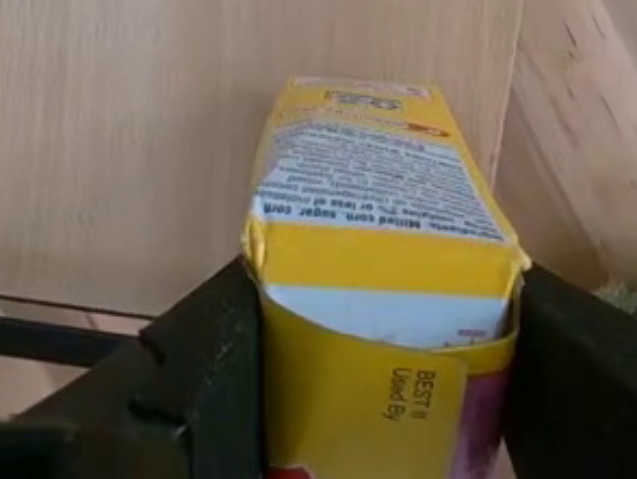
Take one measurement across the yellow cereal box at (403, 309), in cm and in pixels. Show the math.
Actual size ≈ 3.1 cm
Endpoints: (263, 309), (514, 309)
Size in the image = 514 - 263 = 251 px
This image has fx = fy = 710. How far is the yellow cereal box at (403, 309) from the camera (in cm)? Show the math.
Depth = focal length * actual size / size in the image = 710 * 3.1 / 251 = 8.8 cm
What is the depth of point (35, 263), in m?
0.226
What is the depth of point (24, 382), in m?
0.393
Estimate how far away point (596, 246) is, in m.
0.364
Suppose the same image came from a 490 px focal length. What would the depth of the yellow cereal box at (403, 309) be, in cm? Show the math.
Depth = focal length * actual size / size in the image = 490 * 3.1 / 251 = 6.1 cm
